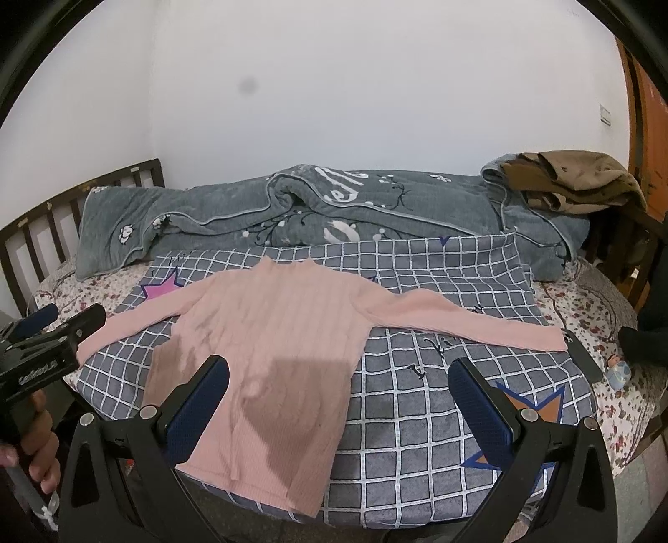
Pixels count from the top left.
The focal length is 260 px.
Query: Give the 3D distance separating the crumpled grey blanket seen at column 313, row 208 and the checked cloth seen at column 418, row 397. A rough figure will do. Use a full sentence.
Result: Measured in 3D, the distance from the crumpled grey blanket seen at column 313, row 208 to the checked cloth seen at column 418, row 397 is 0.55 metres.
Query: Please determine how far apart the point at column 305, row 171 and the point at column 216, row 352 are. A rough figure will do. Use a full sentence.
Result: A string stretched from the point at column 305, row 171 to the point at column 216, row 352 would measure 0.57 metres.
Query: Does the checked cloth seen at column 418, row 397 lie beyond 0.1 metres of the camera?
Result: yes
Query: I want the one farther from the camera, the point at column 421, row 364 or the crumpled grey blanket seen at column 313, row 208. Use a full sentence.
Result: Between the point at column 421, row 364 and the crumpled grey blanket seen at column 313, row 208, the one lying at greater depth is the crumpled grey blanket seen at column 313, row 208.
Query: What distance is there between the point at column 421, row 364 and the point at column 381, row 332? A rough figure will do. Use a full sentence.
Result: The Euclidean distance from the point at column 421, row 364 to the point at column 381, row 332 measures 0.10 metres.
Query: From this vantage point, how far off is the point at column 305, row 171? A rough figure will do. Use a full sentence.
Result: Relative to the camera, the point at column 305, row 171 sits at a depth of 0.71 metres.
Query: Estimate how far from the lens the point at column 465, row 408 is. A rough figure will do. Use a full sentence.
Result: Measured from the camera, the point at column 465, row 408 is 0.08 metres away.
